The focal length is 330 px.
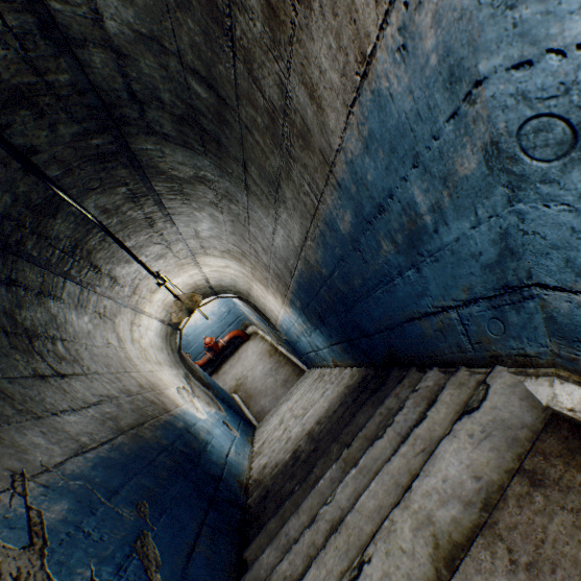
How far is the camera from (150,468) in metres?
2.28

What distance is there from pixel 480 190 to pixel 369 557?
1.37 m

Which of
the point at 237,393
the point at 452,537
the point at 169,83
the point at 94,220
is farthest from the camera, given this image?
the point at 237,393

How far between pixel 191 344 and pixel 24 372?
780 cm

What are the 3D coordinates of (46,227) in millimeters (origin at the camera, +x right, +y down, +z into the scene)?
(-1495, -390, 2104)

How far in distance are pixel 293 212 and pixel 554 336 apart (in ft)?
4.55

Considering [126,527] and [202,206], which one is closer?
[126,527]

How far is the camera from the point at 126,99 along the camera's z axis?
166 cm

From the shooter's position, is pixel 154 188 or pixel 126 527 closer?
pixel 126 527

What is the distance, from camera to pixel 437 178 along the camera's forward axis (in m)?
0.99

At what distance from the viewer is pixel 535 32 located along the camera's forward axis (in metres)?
0.58

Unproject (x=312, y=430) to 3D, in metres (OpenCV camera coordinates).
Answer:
(0.23, 1.39, 3.39)

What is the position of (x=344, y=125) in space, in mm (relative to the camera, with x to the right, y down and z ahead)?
(189, -570, 1122)

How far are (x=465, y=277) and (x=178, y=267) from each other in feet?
11.4

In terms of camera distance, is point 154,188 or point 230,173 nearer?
point 230,173

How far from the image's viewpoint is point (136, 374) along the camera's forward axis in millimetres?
3547

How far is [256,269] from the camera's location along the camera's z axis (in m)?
3.98

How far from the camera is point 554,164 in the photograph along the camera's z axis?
0.72 m

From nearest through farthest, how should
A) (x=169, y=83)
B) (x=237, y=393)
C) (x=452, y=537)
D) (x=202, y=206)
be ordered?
(x=452, y=537), (x=169, y=83), (x=202, y=206), (x=237, y=393)

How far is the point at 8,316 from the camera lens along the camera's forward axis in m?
2.00

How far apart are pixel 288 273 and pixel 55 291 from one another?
176cm

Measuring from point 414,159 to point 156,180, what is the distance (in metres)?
1.94

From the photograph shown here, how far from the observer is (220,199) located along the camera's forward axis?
2.61 m
